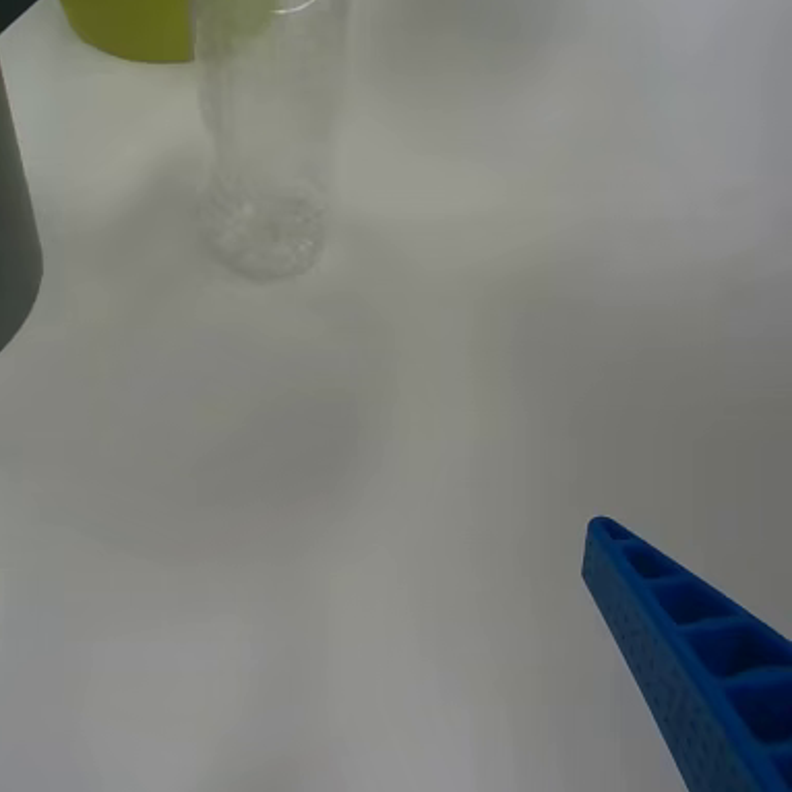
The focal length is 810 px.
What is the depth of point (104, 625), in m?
0.330
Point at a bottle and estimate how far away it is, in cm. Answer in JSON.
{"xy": [269, 11], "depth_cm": 30.9}
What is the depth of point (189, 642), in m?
0.326
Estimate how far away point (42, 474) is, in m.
0.368
